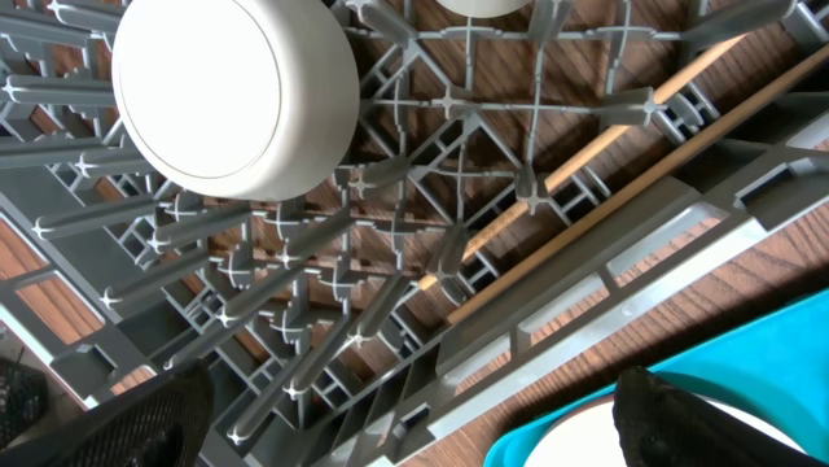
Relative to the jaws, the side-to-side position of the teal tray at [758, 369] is 215 mm to the right.
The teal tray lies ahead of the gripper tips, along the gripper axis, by 126 mm.
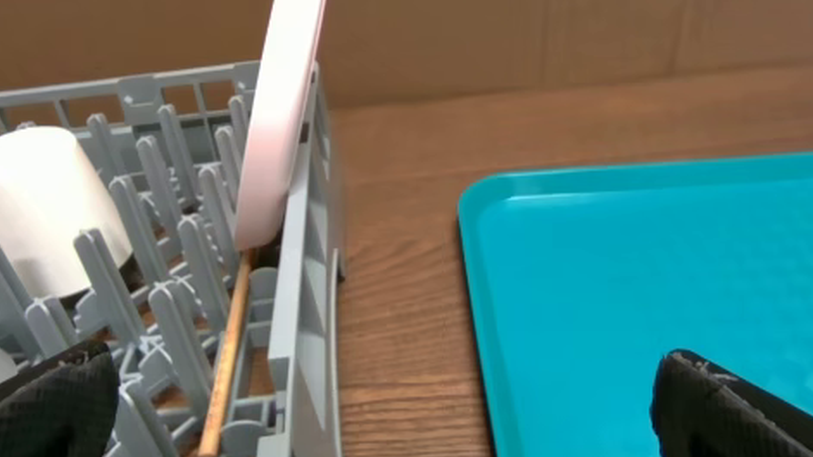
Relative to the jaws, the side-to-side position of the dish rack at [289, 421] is 29 mm to the left.
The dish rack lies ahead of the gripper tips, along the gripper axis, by 46 mm.
